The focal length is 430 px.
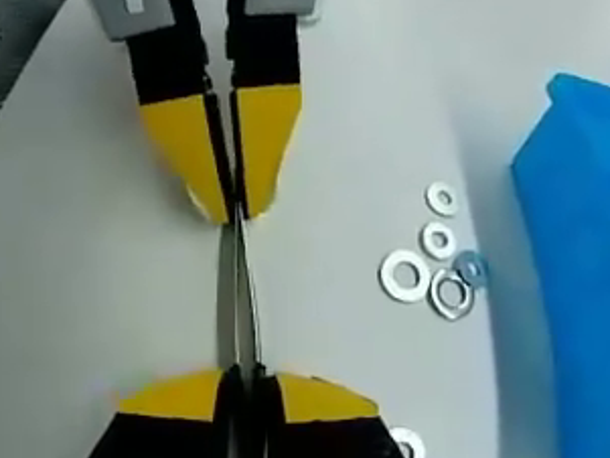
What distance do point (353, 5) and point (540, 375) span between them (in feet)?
0.726

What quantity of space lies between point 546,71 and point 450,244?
0.166 meters

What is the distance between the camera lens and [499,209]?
176 mm

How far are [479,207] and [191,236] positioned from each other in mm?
119

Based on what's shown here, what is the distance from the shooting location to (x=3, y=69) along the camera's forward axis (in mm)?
192

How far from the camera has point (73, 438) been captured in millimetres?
107

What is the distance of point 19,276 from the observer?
0.127 m

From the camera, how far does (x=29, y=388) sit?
111 millimetres

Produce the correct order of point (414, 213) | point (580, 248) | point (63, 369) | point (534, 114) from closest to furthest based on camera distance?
point (63, 369) < point (580, 248) < point (414, 213) < point (534, 114)

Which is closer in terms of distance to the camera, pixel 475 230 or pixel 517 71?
pixel 475 230

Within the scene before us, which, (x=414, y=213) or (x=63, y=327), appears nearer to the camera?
(x=63, y=327)

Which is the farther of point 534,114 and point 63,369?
point 534,114

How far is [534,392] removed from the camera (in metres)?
0.139

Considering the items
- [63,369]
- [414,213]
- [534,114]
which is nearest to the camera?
[63,369]

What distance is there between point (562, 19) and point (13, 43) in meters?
0.414

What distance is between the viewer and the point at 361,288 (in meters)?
0.149

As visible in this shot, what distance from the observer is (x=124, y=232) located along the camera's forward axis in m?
0.143

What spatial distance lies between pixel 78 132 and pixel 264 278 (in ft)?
0.329

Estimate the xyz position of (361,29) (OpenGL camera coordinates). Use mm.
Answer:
(34, 111, -221)

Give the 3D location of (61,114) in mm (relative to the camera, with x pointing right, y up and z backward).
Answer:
(-107, 49, -162)

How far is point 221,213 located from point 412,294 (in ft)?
0.239

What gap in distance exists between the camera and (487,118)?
203 mm

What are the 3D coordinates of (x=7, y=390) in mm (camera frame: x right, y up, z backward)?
(-94, -56, -108)
